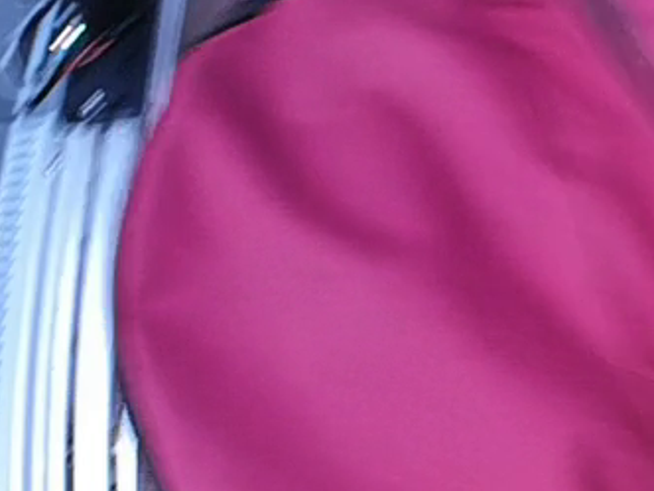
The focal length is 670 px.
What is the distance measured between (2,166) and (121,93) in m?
0.106

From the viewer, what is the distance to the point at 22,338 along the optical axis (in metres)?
0.382

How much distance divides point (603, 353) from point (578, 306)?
0.017 meters

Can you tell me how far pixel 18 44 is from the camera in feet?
1.609

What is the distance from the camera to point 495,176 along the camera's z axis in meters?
0.225

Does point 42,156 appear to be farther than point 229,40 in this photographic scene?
Yes

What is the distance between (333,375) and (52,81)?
0.361 meters

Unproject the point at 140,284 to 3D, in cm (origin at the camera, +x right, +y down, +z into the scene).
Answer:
(-6.3, 1.4, 22.2)

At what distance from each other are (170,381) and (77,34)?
342 millimetres

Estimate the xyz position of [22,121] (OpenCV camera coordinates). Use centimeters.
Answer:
(-22.6, -8.7, 45.3)

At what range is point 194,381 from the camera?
208mm

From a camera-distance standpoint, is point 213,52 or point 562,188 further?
point 213,52

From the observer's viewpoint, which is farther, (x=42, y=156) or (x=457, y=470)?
(x=42, y=156)

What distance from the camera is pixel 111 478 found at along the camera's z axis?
13.25 inches

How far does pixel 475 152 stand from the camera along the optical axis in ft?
0.751

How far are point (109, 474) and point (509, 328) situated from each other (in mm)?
243

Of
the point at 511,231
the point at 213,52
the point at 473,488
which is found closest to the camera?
the point at 473,488

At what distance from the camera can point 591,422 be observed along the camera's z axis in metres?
0.185

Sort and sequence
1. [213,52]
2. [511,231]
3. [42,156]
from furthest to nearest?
[42,156] → [213,52] → [511,231]

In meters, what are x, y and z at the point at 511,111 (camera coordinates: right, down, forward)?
(0.067, -0.049, 0.233)

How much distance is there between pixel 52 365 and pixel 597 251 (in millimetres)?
307

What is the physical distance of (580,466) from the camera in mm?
181

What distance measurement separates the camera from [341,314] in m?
0.212
